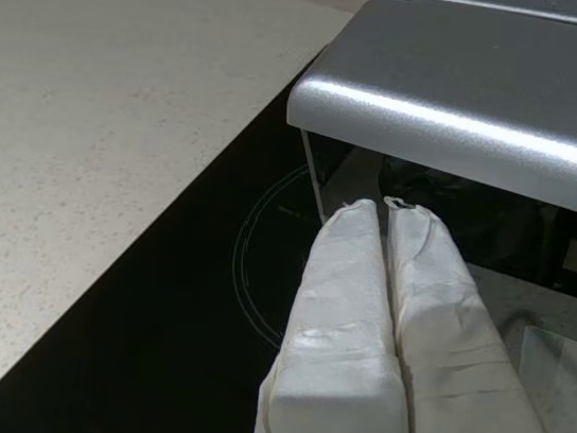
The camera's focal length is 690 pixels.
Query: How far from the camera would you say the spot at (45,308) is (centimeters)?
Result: 46.2
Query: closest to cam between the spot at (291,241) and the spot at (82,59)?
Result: spot at (291,241)
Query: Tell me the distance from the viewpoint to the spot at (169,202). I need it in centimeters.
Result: 50.5
